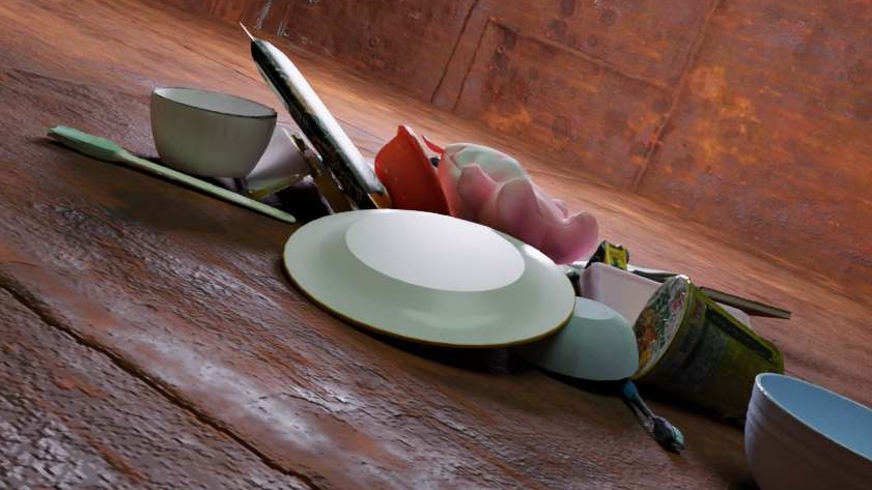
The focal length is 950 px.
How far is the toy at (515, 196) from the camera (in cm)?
97.1
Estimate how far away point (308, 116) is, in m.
0.915
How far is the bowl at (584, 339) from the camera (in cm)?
75.7
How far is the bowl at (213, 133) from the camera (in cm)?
90.1
